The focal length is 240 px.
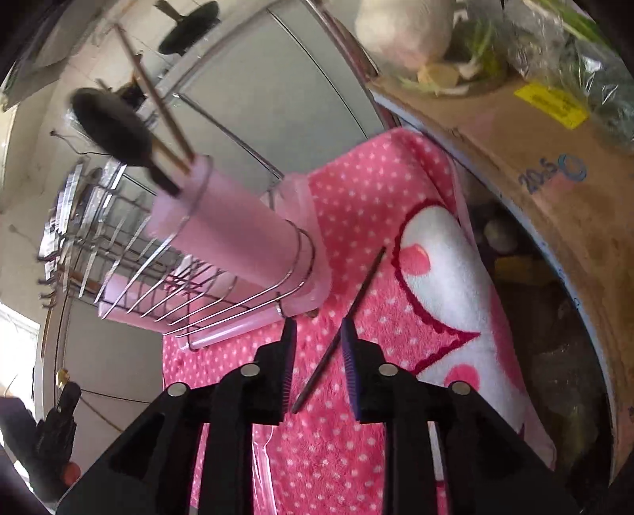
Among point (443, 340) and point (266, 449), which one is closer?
point (443, 340)

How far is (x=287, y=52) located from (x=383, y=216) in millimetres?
726

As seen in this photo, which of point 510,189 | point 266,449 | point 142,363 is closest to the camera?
point 510,189

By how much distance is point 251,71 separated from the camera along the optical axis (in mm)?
587

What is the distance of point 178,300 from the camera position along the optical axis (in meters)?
0.30

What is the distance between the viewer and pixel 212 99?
625 mm

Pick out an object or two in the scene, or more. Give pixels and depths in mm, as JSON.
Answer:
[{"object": "cardboard box", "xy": [515, 166], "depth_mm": 146}]

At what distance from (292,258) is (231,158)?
0.81 metres

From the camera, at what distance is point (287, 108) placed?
0.74 meters

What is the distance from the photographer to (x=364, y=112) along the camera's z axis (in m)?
0.82

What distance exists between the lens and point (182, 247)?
13.4 centimetres

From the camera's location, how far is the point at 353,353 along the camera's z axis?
0.09 meters

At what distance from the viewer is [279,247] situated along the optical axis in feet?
0.58

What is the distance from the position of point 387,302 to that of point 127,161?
0.21 meters

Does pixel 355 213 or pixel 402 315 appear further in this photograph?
pixel 355 213

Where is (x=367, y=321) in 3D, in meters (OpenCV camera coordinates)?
(0.043, 0.053, 0.206)

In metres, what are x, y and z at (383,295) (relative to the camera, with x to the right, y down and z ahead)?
(0.057, 0.030, 0.207)

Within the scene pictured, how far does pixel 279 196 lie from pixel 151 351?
0.99m
